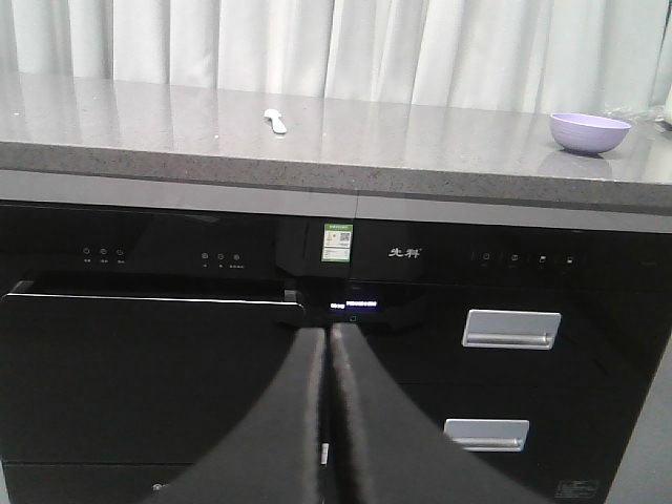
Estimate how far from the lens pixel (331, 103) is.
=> 49.5 inches
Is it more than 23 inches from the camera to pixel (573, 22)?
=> yes
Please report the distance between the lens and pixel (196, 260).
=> 31.0 inches
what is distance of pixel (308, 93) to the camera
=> 53.2 inches
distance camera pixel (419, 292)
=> 32.3 inches
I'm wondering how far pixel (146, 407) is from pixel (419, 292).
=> 19.4 inches
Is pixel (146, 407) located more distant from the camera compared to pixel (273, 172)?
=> yes
